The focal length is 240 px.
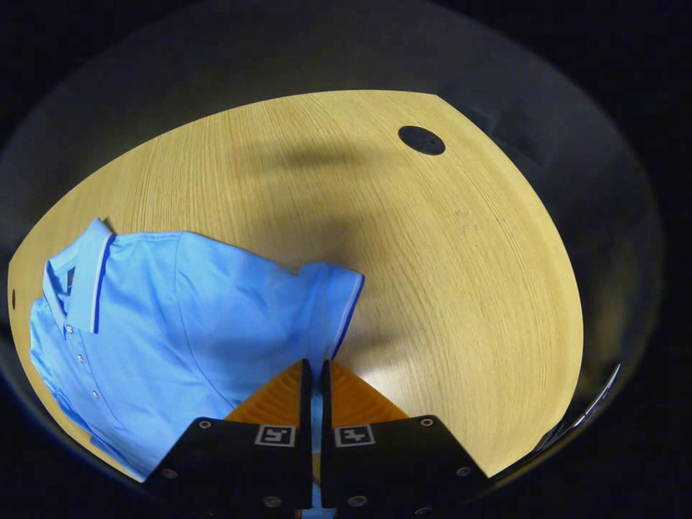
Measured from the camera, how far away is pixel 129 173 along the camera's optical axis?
15.5cm

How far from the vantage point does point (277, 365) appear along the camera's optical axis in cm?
12.9

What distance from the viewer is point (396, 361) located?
0.453 feet

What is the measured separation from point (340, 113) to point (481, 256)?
21.4 cm

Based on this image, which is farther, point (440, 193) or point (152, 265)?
point (440, 193)

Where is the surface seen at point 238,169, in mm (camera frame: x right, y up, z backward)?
(-88, 90, -168)

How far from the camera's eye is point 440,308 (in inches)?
6.01

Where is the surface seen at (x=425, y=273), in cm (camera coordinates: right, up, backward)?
(5.8, -1.1, -15.9)

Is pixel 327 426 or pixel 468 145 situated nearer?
pixel 327 426

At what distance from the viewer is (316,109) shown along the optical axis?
8.03 inches

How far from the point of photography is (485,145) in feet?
0.735

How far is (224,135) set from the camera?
18.0cm

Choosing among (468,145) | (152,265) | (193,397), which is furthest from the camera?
(468,145)

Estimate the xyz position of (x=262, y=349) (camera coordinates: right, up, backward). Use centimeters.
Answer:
(-5.2, -6.6, -13.1)

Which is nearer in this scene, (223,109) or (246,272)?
(246,272)

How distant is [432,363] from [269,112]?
0.310m

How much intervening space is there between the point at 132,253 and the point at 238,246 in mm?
102

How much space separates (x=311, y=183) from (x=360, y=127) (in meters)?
0.101

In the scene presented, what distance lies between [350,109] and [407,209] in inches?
6.22

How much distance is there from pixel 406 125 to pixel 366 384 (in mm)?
272

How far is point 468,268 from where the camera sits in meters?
0.165

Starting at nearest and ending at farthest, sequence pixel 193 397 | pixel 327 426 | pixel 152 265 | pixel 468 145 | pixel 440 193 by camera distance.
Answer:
pixel 327 426
pixel 193 397
pixel 152 265
pixel 440 193
pixel 468 145

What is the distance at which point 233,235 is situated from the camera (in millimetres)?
150
